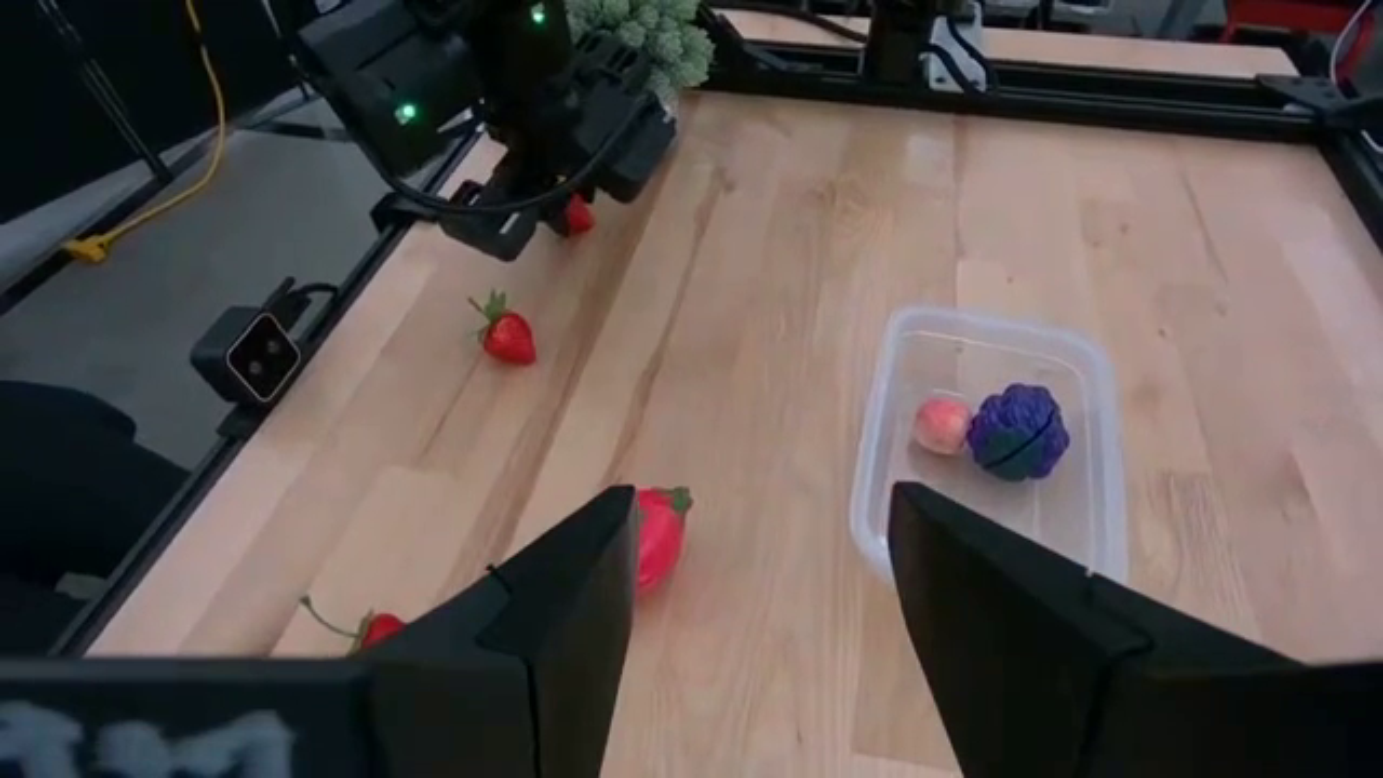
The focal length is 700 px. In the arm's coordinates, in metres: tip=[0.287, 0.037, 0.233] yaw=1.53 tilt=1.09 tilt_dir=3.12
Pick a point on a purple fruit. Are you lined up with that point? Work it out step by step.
Purple fruit: at (1016, 428)
Spot straight below the gripper: below the picture
Error right in the picture ~ 0.148 m
Error up in the picture ~ 0.169 m
Picture right, in the arm's axes = (cos(yaw), sin(yaw)) = (cos(1.53), sin(1.53)) = (0.041, 0.999)
Picture up, in the arm's axes = (-sin(yaw), cos(yaw)) = (-0.999, 0.041)
Move = error right * picture right + error up * picture up = 0.148 * (0.041, 0.999) + 0.169 * (-0.999, 0.041) = (-0.163, 0.155) m
Goal = tip + move = (0.287, 0.037) + (-0.163, 0.155) = (0.124, 0.192) m
Length of the move = sqrt((-0.163)**2 + 0.155**2) = 0.225 m
Lined up (within 0.02 m)? 0.225 >= 0.02, so no
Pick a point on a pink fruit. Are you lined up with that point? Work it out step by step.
Pink fruit: at (938, 424)
Spot straight below the gripper: below the picture
Error right in the picture ~ 0.115 m
Error up in the picture ~ 0.187 m
Picture right, in the arm's axes = (cos(yaw), sin(yaw)) = (cos(1.53), sin(1.53)) = (0.041, 0.999)
Picture up, in the arm's axes = (-sin(yaw), cos(yaw)) = (-0.999, 0.041)
Move = error right * picture right + error up * picture up = 0.115 * (0.041, 0.999) + 0.187 * (-0.999, 0.041) = (-0.182, 0.123) m
Goal = tip + move = (0.287, 0.037) + (-0.182, 0.123) = (0.105, 0.160) m
Length of the move = sqrt((-0.182)**2 + 0.123**2) = 0.220 m
Lined up (within 0.02 m)? 0.220 >= 0.02, so no
